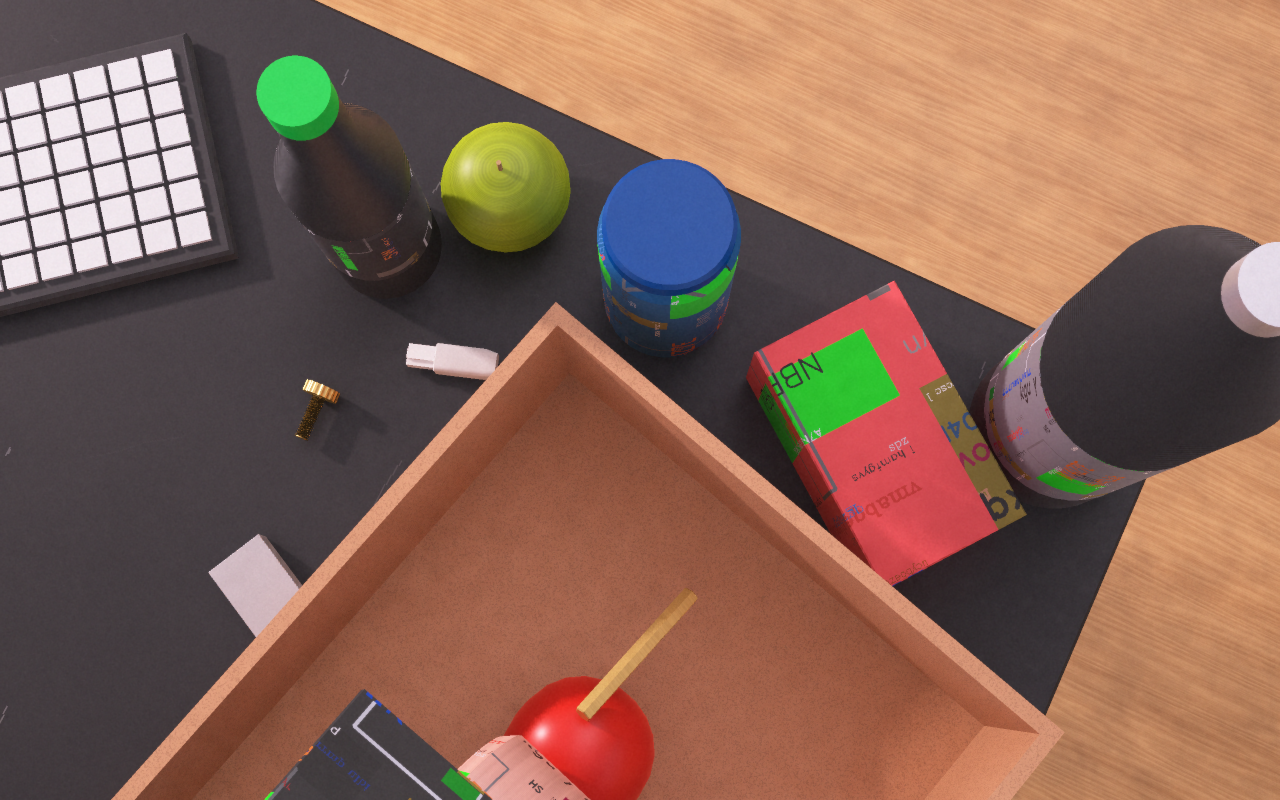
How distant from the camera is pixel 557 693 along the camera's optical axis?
0.757m

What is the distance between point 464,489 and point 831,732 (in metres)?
0.229

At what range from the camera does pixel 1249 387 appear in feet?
1.895

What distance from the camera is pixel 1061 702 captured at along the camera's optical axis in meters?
1.486

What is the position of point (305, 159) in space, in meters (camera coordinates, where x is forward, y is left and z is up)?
(0.671, 0.143, 0.103)

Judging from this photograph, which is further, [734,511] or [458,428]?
[734,511]

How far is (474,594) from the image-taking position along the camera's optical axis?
2.706 ft

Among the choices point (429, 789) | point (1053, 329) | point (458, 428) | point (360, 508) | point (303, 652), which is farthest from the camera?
point (360, 508)

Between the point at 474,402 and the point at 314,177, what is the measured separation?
0.124 m

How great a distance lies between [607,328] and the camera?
2.795ft

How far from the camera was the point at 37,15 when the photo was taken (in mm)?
884

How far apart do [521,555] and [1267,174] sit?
41.84 inches

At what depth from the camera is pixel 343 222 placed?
717 millimetres

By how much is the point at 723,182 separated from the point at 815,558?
2.872 feet

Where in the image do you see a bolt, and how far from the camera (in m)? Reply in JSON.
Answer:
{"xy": [315, 406], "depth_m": 0.832}

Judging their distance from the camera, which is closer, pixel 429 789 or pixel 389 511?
pixel 429 789

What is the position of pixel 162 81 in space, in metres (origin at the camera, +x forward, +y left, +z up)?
(0.863, 0.262, 0.175)

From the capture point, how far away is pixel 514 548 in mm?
829
